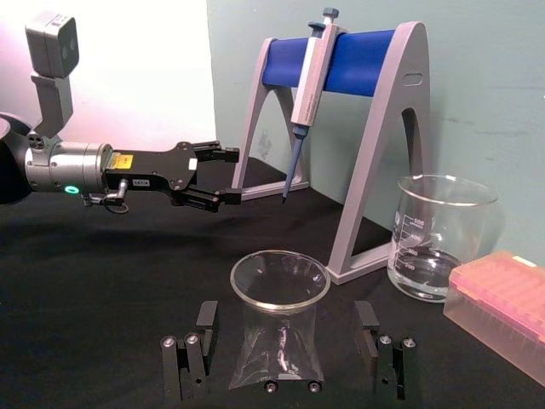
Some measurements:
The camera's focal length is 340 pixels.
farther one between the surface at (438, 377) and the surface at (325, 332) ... The surface at (325, 332)
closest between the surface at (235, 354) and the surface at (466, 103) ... The surface at (235, 354)
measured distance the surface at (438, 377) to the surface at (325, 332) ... 3.9 inches
